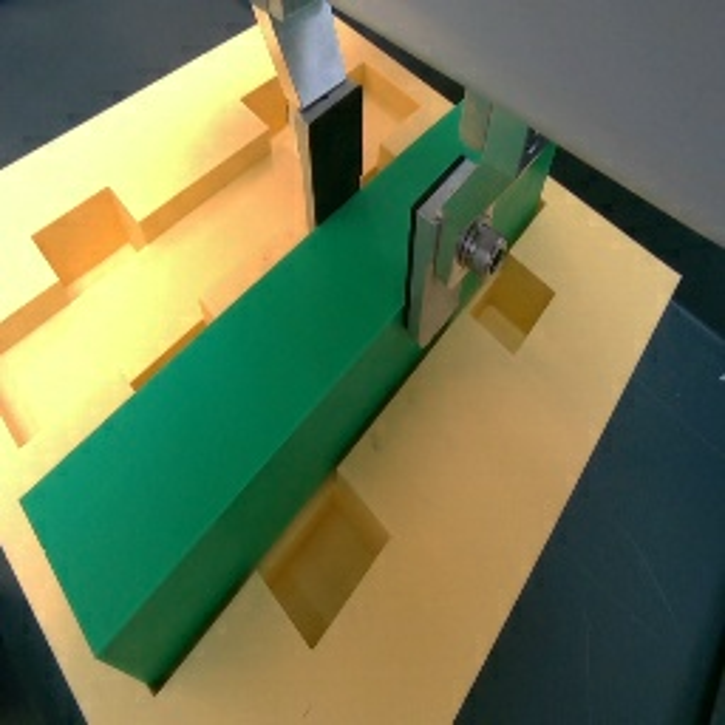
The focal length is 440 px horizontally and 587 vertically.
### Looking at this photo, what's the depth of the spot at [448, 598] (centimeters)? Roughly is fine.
I'd say 12 cm.

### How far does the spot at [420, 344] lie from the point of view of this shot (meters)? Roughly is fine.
Roughly 0.13 m.

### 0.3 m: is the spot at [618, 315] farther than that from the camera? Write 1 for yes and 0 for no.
0

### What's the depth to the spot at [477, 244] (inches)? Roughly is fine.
Approximately 4 in.

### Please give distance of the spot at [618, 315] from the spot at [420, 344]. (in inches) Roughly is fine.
Roughly 4 in.

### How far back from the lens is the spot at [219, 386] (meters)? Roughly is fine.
Roughly 0.11 m from the viewpoint.

